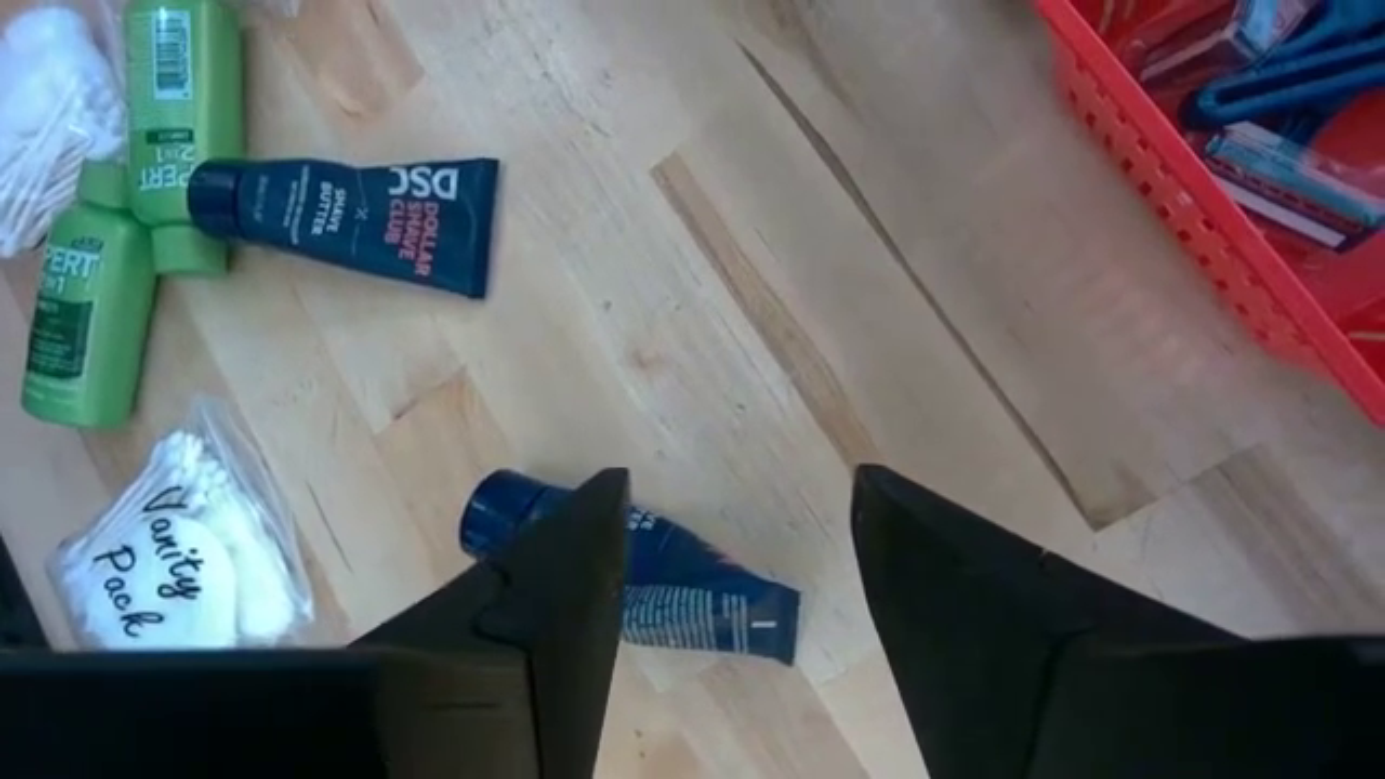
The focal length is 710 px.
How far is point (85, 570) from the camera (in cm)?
25.4
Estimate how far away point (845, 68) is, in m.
0.201
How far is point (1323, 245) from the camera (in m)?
0.158
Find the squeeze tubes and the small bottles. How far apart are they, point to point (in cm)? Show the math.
Squeeze tubes: at (358, 210), depth: about 23.3 cm
Small bottles: at (180, 87), depth: about 24.1 cm
Offset in the image plane: about 8.0 cm
Depth offset = 24.1 - 23.3 = 0.8 cm
Total distance = sqrt(offset in the image plane^2 + depth offset^2) = sqrt(8.0^2 + 0.8^2) = 8.0 cm
